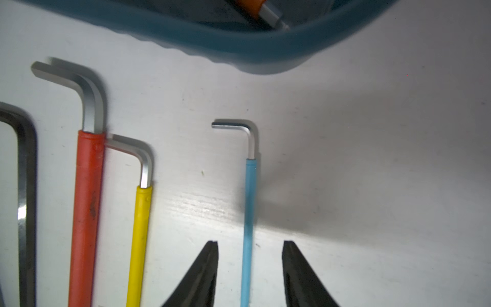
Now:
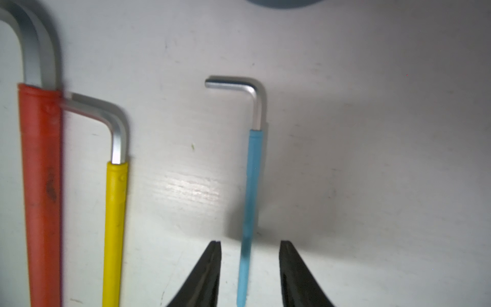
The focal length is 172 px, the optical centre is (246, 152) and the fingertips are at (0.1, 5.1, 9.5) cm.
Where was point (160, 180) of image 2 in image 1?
[177, 200]
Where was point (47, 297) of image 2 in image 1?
[82, 302]
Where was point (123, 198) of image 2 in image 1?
[147, 215]
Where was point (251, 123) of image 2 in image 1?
[247, 154]
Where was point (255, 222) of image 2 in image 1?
[254, 235]
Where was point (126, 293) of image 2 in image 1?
[145, 300]
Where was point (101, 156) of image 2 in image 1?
[132, 182]
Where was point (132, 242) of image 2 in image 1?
[152, 253]
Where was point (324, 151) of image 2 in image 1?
[307, 174]
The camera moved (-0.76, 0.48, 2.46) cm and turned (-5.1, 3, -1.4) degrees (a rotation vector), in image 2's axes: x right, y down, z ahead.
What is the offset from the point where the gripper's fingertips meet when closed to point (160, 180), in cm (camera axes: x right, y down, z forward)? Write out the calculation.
Match in image 1: (177, 200)
Lens distortion: small
With the camera's turn undone = (177, 200) rotated by (5.1, -3, 1.4) degrees = (167, 183)
Disparity in x = 167 - 160 = 7 px, too small to triangulate
Depth ≈ 10.4 cm
Right of the camera = (x - centre x) × depth / focal length = (160 - 246) × 10.4 / 172 = -5.2 cm
Down from the camera = (y - centre y) × depth / focal length = (180 - 152) × 10.4 / 172 = 1.7 cm
Offset = (right, down, depth) - fingertips = (-5.2, 1.7, 10.4) - (0.1, 5.1, 9.5) = (-5.3, -3.4, 0.9) cm
Between the fingers? no
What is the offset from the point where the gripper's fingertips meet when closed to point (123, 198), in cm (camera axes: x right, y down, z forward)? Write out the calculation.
Match in image 1: (147, 215)
Lens distortion: small
With the camera's turn undone = (147, 215) rotated by (5.1, -3, 1.4) degrees = (136, 197)
Disparity in x = 136 - 123 = 13 px
Pixels from centre = 136 - 246 = -110 px
Depth = (focal length × move right - pixels from centre × move ahead) / disparity = (172 × (-0.76) - (-110) × 2.46) / 13 = (-130.72 - (-270.6)) / 13 = 139.88 / 13 = 10.8 cm
Right of the camera ≈ -7.7 cm
Down from the camera ≈ 2.7 cm
Offset = (right, down, depth) - fingertips = (-7.7, 2.7, 10.8) - (0.1, 5.1, 9.5) = (-7.8, -2.4, 1.3) cm
Between the fingers? no
